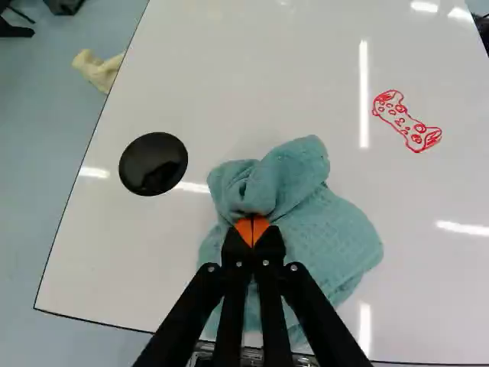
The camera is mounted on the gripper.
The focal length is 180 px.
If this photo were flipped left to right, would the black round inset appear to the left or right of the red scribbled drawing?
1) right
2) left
1) right
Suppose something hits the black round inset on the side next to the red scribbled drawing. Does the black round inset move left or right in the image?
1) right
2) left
2) left
